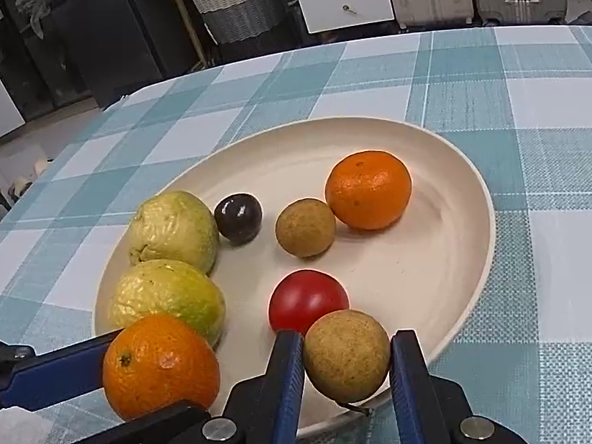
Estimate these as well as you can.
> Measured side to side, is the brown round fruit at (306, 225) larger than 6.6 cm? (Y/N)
N
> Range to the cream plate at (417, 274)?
18.9 cm
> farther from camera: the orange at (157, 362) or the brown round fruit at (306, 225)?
The brown round fruit
